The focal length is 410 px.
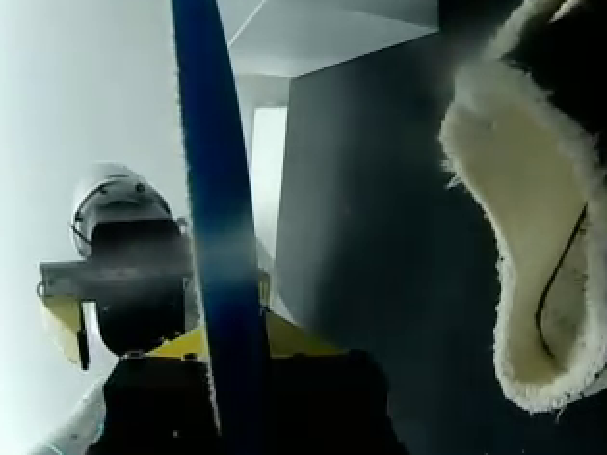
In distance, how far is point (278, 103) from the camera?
151.4 centimetres

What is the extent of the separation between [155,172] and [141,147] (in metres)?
0.106

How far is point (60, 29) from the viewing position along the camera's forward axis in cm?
113.3

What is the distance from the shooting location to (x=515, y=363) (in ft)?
0.559

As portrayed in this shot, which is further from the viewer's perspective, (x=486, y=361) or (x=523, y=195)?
(x=486, y=361)

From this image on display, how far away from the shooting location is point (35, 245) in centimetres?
135.1

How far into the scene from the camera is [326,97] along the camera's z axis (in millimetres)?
506

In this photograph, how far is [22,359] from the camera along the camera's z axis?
141.9 centimetres

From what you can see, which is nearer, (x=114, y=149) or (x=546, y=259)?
(x=546, y=259)

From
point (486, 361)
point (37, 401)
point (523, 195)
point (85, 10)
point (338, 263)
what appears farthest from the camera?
point (37, 401)

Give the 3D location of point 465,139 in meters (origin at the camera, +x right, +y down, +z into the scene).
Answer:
(0.061, -0.031, 0.142)

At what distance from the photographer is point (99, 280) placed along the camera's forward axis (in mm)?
251

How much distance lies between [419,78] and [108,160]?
51.66 inches

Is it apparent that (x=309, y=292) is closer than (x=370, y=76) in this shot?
No

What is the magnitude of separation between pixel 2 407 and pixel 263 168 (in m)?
1.689

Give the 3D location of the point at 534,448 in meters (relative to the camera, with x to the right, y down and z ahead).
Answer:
(0.144, 0.139, 0.193)

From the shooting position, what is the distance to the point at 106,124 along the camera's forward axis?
130.0 cm

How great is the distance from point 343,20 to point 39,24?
138.4cm

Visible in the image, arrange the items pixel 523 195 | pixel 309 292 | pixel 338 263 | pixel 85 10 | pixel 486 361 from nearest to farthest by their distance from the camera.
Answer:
pixel 523 195 < pixel 486 361 < pixel 338 263 < pixel 309 292 < pixel 85 10

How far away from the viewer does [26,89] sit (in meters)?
1.164

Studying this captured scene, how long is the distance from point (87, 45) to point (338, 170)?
120.2 cm

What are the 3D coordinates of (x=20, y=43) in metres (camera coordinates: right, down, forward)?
(-1.018, -0.644, 1.099)

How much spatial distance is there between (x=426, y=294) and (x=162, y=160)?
1278 mm
